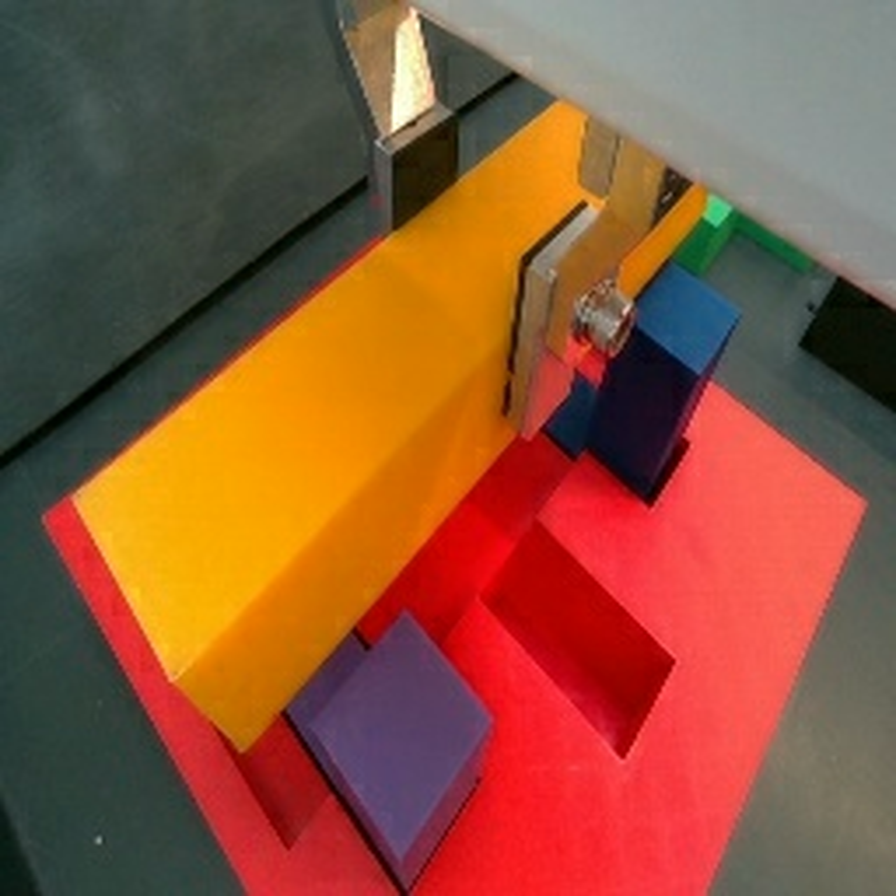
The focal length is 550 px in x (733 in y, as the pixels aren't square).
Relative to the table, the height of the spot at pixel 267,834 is 5.4 cm.
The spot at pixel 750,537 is 5.3 cm above the table.
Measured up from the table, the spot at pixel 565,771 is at 5.3 cm.
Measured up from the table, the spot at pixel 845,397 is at 0.0 cm.
